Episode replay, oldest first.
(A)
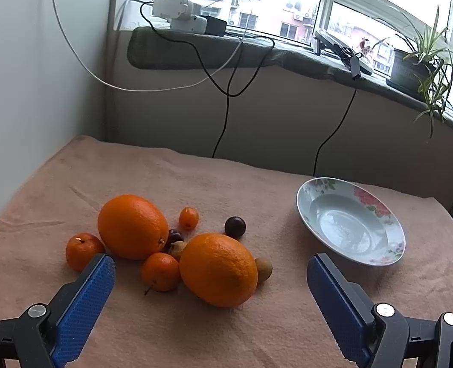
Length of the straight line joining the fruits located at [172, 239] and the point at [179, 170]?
Around 14.8 cm.
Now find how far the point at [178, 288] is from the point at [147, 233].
I'd say 6.1 cm.
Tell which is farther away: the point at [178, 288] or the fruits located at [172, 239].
My answer is the fruits located at [172, 239].
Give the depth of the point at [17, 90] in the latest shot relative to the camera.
I'd estimate 22.7 cm.
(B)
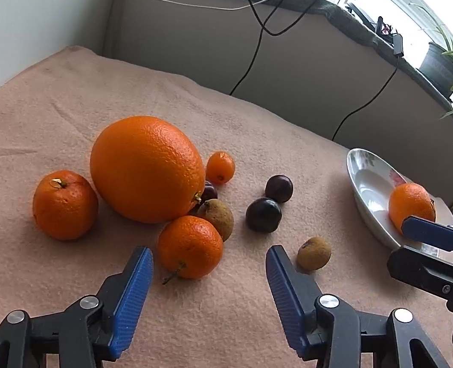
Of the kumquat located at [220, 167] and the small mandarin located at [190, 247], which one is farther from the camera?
The kumquat.
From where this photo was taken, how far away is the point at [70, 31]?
I'd say 26.8 cm.
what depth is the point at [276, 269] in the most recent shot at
The point at [276, 269] in the most recent shot sits about 10.1 cm away.
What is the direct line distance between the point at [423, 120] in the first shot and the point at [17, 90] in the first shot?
Approximately 84.8 cm.
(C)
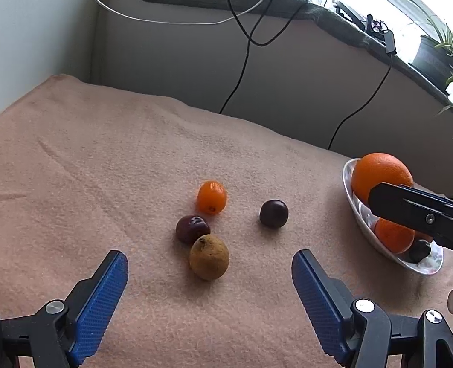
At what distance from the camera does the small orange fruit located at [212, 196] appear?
20.5 cm from the camera.
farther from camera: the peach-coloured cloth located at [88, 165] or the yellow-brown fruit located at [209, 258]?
The peach-coloured cloth is further.
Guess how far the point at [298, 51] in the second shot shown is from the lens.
Looks like 41.5 cm.
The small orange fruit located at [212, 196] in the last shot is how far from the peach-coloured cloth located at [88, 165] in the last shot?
About 11.0 cm apart.
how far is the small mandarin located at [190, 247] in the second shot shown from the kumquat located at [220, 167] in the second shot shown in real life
Roughly 9.0 cm in a straight line.
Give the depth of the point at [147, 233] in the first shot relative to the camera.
Its depth is about 23.1 cm.
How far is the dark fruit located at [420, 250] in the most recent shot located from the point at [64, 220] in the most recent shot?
Estimated: 33.8 cm.
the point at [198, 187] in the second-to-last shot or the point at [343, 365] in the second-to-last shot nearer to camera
The point at [343, 365] in the second-to-last shot is nearer the lens.
